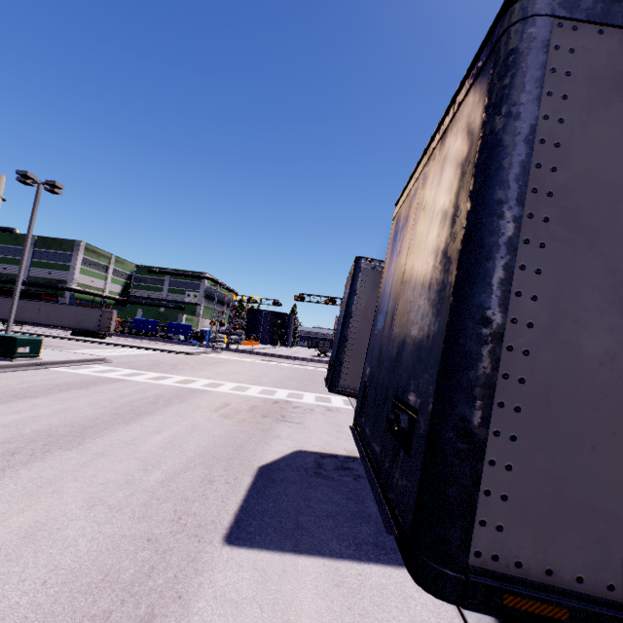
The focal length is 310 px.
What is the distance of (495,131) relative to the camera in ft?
4.91

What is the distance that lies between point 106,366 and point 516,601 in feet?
67.7

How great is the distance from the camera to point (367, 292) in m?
6.40

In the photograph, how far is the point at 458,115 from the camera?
210 centimetres

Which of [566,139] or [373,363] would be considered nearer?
[566,139]

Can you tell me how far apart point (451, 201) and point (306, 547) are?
457 centimetres

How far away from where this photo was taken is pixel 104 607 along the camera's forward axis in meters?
2.96

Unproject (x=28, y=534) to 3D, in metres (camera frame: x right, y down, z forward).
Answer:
(-3.44, 2.72, 3.79)

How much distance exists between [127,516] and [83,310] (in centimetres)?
3965

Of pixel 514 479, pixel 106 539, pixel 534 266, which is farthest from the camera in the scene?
pixel 106 539

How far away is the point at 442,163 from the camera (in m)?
2.24

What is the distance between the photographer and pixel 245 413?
432 inches

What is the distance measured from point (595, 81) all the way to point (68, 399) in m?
13.0

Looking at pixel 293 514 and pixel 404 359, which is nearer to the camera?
pixel 404 359

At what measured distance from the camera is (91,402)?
32.5 ft

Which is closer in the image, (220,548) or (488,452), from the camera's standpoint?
(488,452)

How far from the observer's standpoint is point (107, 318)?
119 feet

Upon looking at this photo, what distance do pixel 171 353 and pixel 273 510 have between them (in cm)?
2877

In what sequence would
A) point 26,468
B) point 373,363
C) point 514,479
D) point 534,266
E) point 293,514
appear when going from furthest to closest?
point 26,468 > point 293,514 > point 373,363 > point 534,266 > point 514,479

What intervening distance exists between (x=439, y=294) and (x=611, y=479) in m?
1.04

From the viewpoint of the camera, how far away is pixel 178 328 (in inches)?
2007

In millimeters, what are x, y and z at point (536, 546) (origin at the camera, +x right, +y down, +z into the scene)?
(904, 943, 1249)

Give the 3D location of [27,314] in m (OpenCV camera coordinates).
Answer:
(-33.11, 0.40, 36.34)
